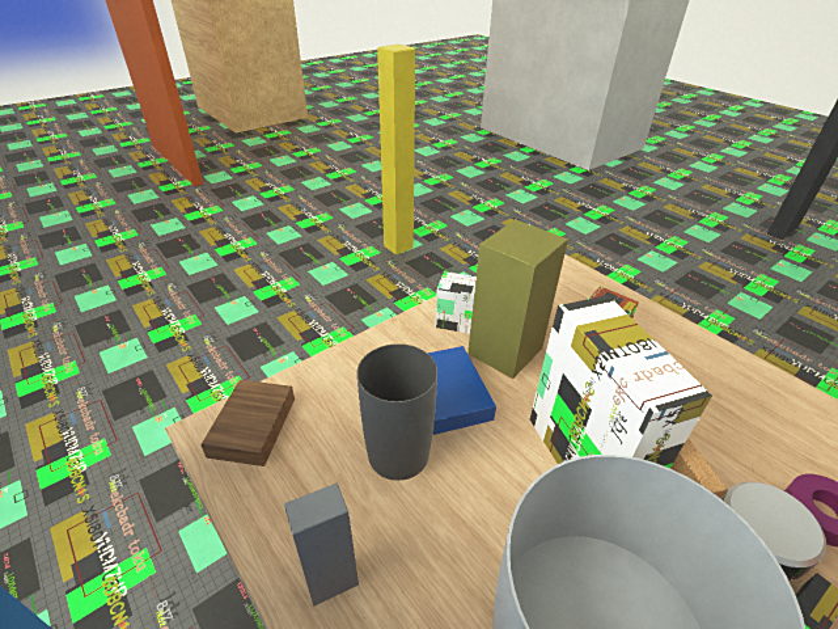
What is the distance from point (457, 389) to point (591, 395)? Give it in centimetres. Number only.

17.9

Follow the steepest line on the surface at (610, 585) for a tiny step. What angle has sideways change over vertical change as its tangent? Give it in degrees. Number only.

90

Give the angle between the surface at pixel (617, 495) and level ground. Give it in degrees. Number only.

89

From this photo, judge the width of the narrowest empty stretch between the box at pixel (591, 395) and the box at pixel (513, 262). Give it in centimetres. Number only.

6.6

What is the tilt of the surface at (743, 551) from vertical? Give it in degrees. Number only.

0

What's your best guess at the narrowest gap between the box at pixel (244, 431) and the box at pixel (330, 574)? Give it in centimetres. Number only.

13.3

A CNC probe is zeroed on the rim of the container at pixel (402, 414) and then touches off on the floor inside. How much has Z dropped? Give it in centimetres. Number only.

12.4

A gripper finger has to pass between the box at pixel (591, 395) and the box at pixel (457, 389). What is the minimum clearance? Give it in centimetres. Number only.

4.3

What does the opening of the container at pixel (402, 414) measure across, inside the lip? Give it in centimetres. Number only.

7.5

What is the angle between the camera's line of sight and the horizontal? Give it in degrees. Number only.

39

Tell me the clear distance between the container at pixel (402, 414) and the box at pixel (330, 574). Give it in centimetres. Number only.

8.6

